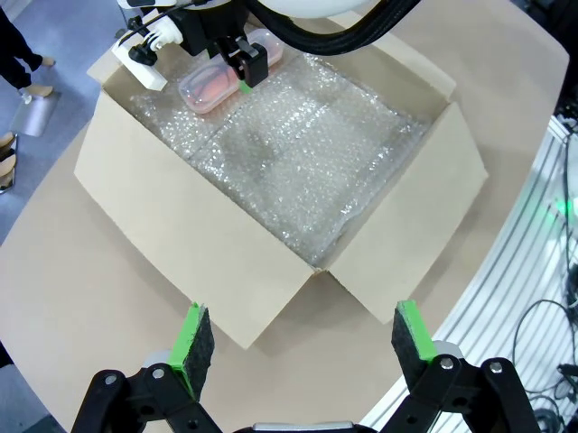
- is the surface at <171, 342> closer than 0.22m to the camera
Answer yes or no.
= no
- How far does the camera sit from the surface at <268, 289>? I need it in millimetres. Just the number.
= 310
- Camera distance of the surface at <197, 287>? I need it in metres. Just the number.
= 0.345
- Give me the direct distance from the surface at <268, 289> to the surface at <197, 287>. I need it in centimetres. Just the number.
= 8.8
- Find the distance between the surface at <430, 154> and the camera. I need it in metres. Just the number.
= 0.314
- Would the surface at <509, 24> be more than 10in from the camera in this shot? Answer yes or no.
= yes
